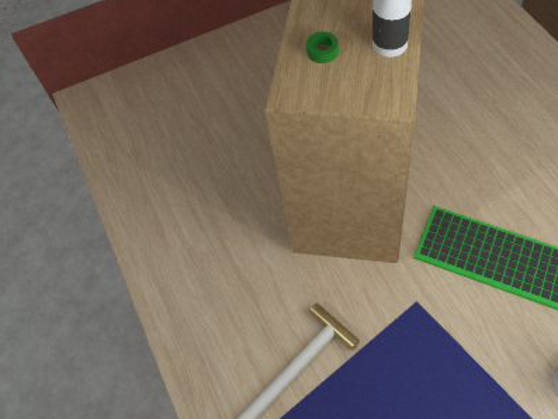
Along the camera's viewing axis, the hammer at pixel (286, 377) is 3.9 feet out.
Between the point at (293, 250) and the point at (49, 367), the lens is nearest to the point at (293, 250).
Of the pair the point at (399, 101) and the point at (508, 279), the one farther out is the point at (508, 279).
